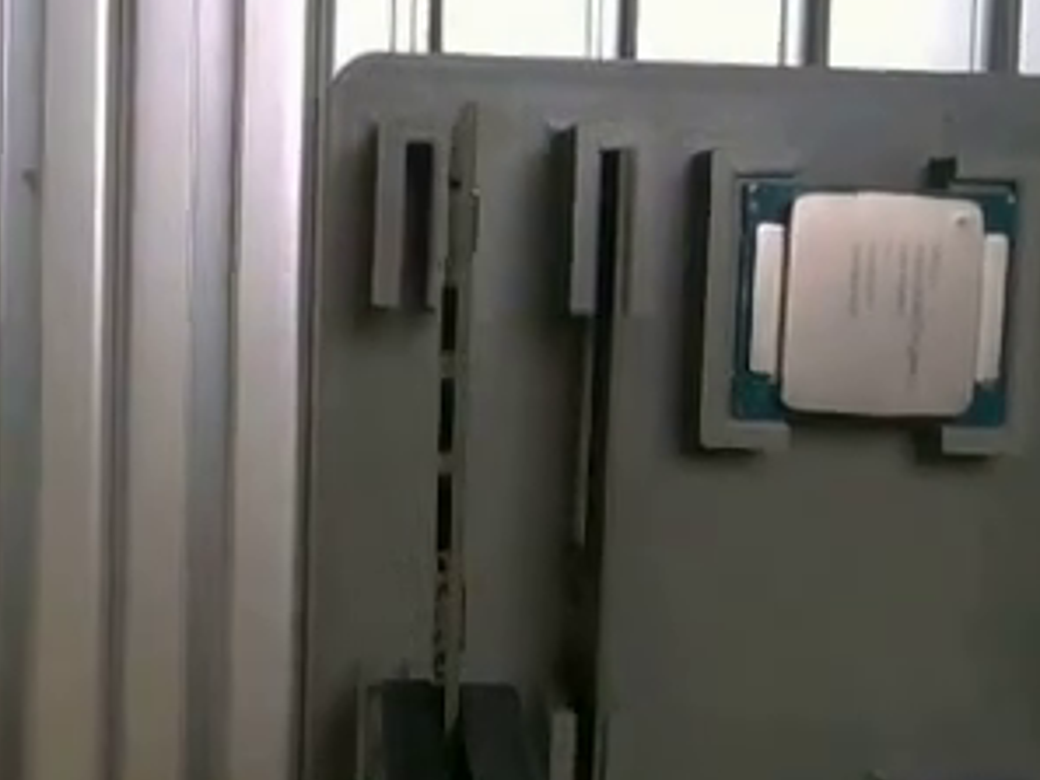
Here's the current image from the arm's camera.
What would you say the width of the square silver processor chip is, in centimeters?
Approximately 3.9 centimeters.
